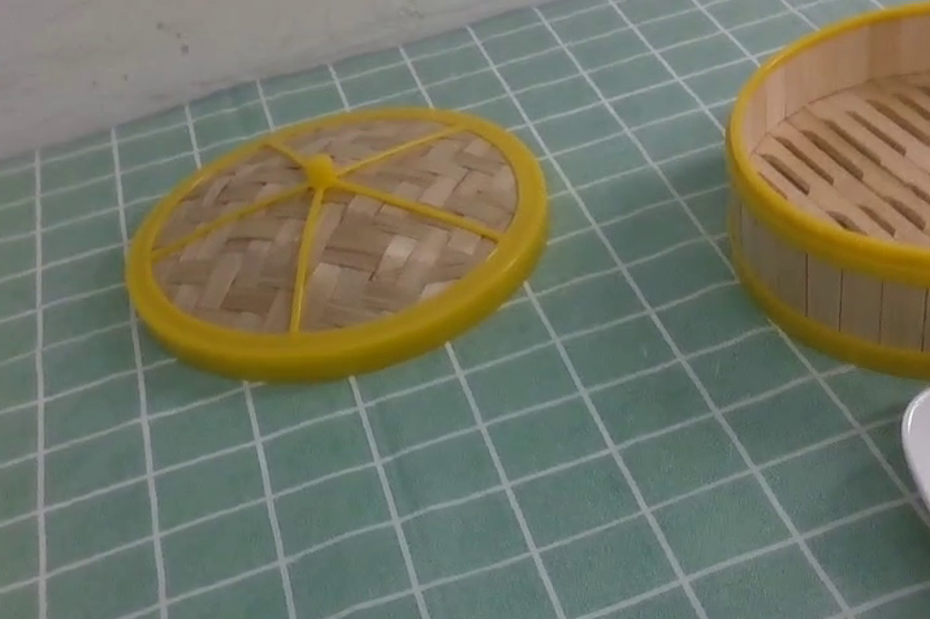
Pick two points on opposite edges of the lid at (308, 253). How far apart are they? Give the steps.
Real size: about 21.6 cm
Edge pixels: (133, 297), (545, 194)
Size in pixels = sqrt((545 - 133)^2 + (297 - 194)^2) = 425 px
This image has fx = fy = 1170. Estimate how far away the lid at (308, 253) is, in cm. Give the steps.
Distance = focal length * real size / size in pixels = 1170 * 21.6 / 425 = 59.5 cm
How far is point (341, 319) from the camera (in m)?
0.570
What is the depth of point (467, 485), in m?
0.512
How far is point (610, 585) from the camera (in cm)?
46.3
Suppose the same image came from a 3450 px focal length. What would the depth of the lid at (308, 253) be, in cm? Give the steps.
Distance = focal length * real size / size in pixels = 3450 * 21.6 / 425 = 175.3 cm
